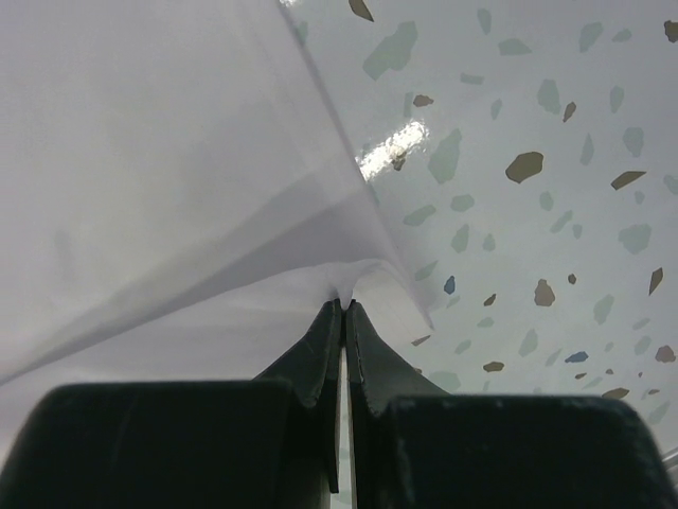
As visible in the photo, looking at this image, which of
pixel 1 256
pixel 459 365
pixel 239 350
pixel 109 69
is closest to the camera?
pixel 109 69

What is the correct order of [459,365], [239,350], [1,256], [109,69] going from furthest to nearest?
1. [459,365]
2. [239,350]
3. [1,256]
4. [109,69]

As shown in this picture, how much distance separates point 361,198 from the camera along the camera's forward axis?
196 mm

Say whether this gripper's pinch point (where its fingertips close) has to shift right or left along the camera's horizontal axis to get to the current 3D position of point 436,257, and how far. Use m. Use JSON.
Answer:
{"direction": "right", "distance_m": 0.048}

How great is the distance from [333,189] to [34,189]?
0.126 meters

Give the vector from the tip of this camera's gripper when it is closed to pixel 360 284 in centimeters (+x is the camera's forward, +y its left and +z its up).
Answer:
(7.0, -0.8, 0.6)

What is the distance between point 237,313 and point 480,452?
198 mm

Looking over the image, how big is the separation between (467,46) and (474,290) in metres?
0.122

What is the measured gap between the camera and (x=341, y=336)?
0.114m

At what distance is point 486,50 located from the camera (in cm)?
17.4

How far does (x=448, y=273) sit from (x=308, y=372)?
0.153 m

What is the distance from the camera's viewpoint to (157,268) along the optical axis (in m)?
0.196

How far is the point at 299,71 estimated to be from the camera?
0.167 metres

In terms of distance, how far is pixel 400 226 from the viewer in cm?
20.6

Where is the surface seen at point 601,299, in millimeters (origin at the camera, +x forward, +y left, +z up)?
(249, -153, -23)

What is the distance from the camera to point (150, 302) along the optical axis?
0.204 m

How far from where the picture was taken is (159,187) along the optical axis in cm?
17.9

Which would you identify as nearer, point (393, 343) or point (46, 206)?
point (46, 206)

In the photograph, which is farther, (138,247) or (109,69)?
(138,247)

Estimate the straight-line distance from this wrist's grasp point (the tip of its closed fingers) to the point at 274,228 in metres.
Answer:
0.066

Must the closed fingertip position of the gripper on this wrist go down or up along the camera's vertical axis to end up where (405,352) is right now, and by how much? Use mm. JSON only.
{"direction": "down", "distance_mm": 35}

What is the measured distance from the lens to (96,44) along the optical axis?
0.152 metres

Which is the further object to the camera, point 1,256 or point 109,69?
point 1,256

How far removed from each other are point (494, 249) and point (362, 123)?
9.8cm

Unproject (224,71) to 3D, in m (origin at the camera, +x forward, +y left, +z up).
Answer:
(0.163, 0.049, 0.074)

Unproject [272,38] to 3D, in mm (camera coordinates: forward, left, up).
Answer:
(160, 29, 86)

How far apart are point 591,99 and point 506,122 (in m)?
0.042
